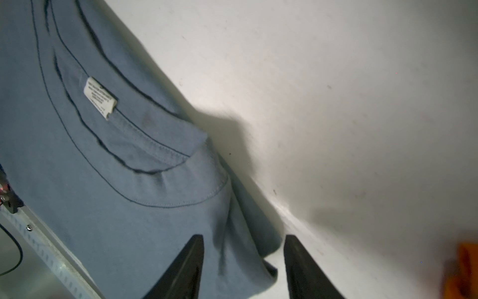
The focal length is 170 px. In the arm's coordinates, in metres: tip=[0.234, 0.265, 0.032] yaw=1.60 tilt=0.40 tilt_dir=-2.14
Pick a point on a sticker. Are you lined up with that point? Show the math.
Sticker: at (95, 92)
Going straight down, the gripper lands at: (253, 216)
Gap right in the picture: about -0.117 m
Gap up in the picture: about 0.078 m
Picture right, in the arm's axes = (cos(yaw), sin(yaw)) = (cos(1.60), sin(1.60)) = (-0.029, 1.000)
Picture up, in the arm's axes = (-sin(yaw), cos(yaw)) = (-1.000, -0.029)
Move = gap right * picture right + gap up * picture up = -0.117 * (-0.029, 1.000) + 0.078 * (-1.000, -0.029) = (-0.075, -0.119) m
New position = tip + move = (0.234, 0.265) + (-0.075, -0.119) = (0.159, 0.146) m
Length of the move = sqrt((-0.075)^2 + (-0.119)^2) = 0.141 m
Lined up (within 0.02 m)? 0.141 >= 0.02, so no
